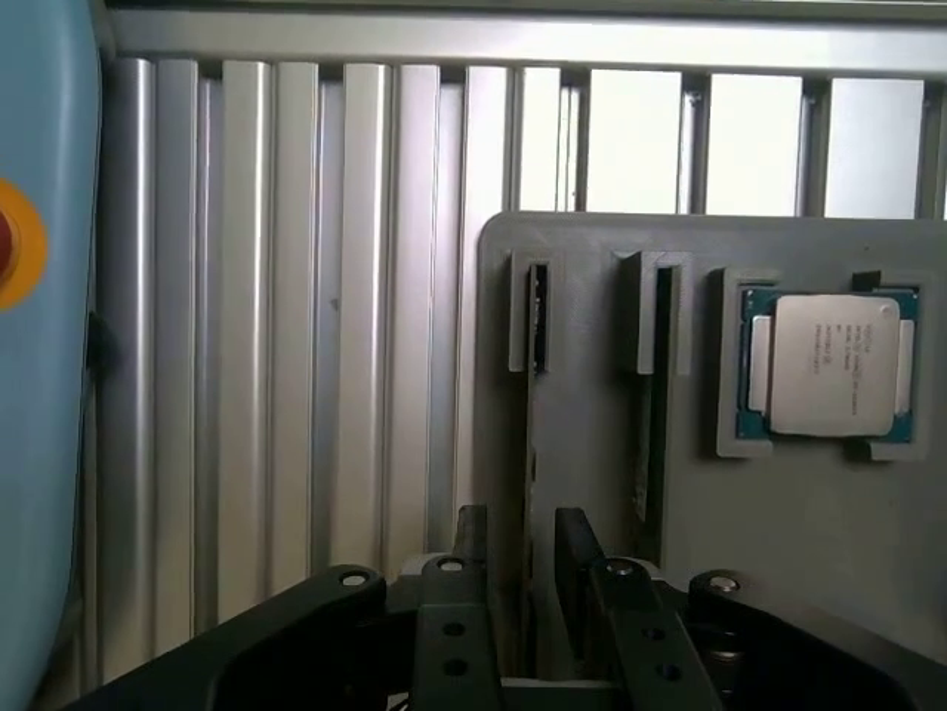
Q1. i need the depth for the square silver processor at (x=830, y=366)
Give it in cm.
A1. 17.2 centimetres

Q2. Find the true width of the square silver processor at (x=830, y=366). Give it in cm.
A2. 4.3 centimetres

